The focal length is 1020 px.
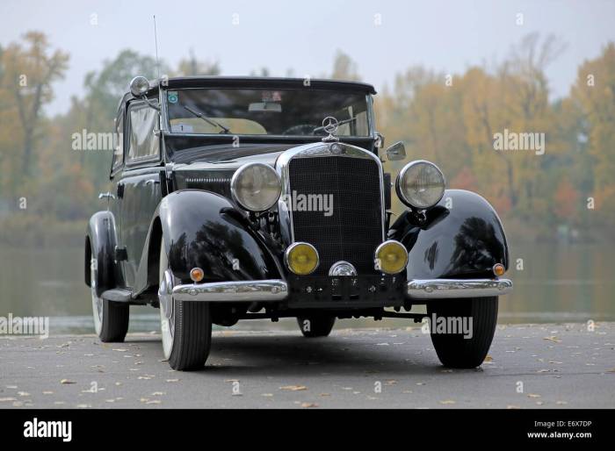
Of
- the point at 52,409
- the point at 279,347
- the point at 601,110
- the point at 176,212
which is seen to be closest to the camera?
the point at 52,409

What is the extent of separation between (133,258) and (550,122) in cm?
6288

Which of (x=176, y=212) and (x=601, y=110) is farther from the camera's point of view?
(x=601, y=110)

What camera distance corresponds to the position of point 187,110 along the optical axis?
9227 millimetres

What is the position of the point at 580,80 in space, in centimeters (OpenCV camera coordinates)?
(1840, -981, 6888)

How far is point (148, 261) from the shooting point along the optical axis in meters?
8.37

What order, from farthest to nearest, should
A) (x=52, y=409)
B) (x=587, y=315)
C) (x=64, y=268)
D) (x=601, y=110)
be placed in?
(x=601, y=110) → (x=64, y=268) → (x=587, y=315) → (x=52, y=409)

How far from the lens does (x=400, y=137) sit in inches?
3086

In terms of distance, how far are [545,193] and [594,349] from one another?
205 ft

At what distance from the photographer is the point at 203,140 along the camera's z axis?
30.0 feet

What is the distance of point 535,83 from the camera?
70188 mm

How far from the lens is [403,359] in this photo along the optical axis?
8.94 meters

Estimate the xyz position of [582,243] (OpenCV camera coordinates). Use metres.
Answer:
(18.62, 1.22, 69.25)

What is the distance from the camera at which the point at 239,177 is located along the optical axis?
7.47 meters

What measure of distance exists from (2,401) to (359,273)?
2675mm

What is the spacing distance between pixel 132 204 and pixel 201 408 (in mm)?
4087

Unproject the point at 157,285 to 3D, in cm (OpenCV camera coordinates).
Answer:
(-126, 51, 859)

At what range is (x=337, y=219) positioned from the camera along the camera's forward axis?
7594 millimetres

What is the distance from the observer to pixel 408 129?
7912 centimetres

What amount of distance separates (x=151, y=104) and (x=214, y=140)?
75cm

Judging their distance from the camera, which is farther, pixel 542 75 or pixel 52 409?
pixel 542 75

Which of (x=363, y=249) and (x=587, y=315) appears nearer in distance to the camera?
(x=363, y=249)

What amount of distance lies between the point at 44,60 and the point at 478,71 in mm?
32680
